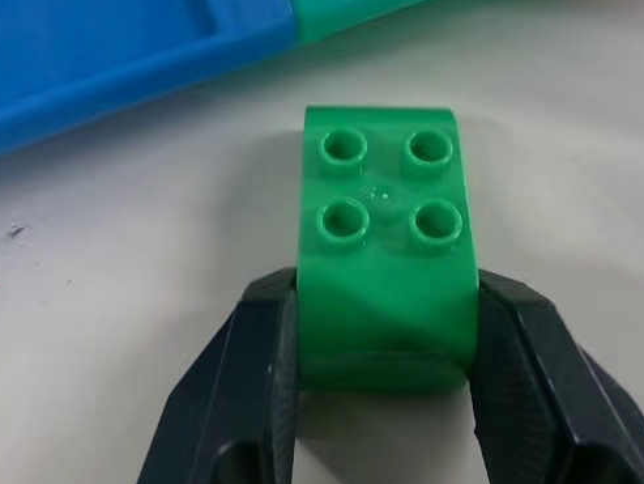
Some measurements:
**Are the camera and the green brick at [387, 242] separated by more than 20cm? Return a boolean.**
false

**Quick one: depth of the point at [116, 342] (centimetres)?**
11.1

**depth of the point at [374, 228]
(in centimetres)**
9.1

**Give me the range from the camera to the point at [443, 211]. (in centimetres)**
9.0

